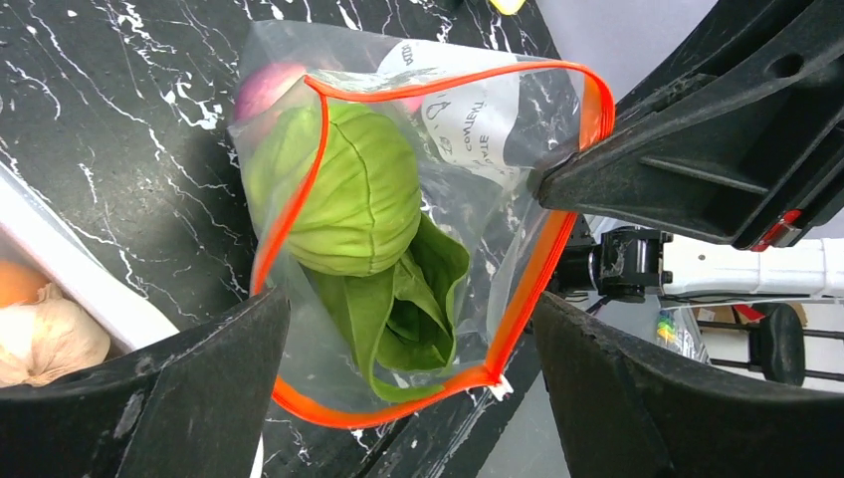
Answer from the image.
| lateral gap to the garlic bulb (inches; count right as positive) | -6.1 |
